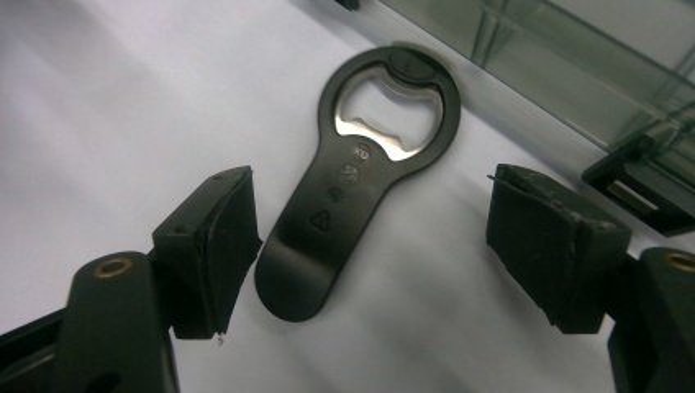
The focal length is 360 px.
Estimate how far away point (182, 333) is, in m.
0.072
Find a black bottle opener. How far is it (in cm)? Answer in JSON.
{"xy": [363, 161], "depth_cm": 11.4}
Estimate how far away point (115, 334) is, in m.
0.051
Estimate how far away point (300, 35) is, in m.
0.133
